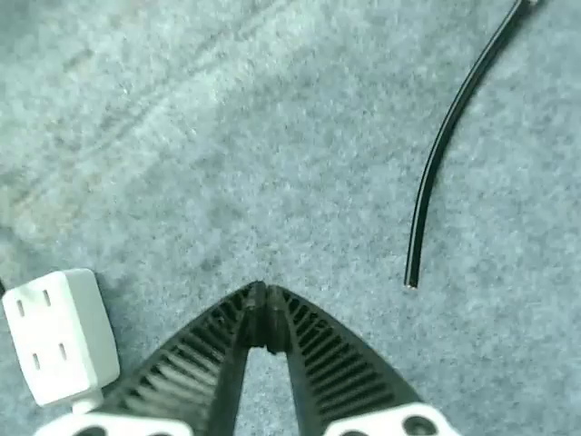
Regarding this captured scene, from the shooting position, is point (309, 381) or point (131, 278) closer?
point (309, 381)

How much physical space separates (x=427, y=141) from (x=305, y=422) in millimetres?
128

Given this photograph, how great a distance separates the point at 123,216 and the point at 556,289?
18.1 centimetres

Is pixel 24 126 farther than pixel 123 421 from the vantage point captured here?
Yes

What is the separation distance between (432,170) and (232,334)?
0.355ft

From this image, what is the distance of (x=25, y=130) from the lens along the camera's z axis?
0.18 meters

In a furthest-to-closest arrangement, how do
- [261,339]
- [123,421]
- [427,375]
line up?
[427,375] → [261,339] → [123,421]

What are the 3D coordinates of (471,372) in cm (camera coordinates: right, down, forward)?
(6.7, 6.1, 16.3)

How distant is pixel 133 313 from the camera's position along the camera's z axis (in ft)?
0.57

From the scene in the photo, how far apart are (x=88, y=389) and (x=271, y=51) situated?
0.15 m

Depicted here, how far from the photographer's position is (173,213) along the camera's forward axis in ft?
0.58

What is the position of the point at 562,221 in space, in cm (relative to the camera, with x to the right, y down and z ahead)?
(10.4, 0.1, 16.5)

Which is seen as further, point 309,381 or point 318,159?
point 318,159

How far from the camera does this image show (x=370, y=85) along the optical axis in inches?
6.87

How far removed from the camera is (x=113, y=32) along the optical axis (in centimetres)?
18.4

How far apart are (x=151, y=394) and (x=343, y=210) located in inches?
4.34

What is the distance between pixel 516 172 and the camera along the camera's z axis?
0.549 ft

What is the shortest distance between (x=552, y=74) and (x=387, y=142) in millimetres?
73

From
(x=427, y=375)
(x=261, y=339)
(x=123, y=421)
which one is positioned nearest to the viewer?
(x=123, y=421)

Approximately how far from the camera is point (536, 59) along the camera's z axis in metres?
0.17

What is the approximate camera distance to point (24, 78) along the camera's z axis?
0.18 meters

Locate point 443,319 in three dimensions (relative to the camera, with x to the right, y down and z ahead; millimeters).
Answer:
(57, 41, 165)

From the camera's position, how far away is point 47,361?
15.5 cm
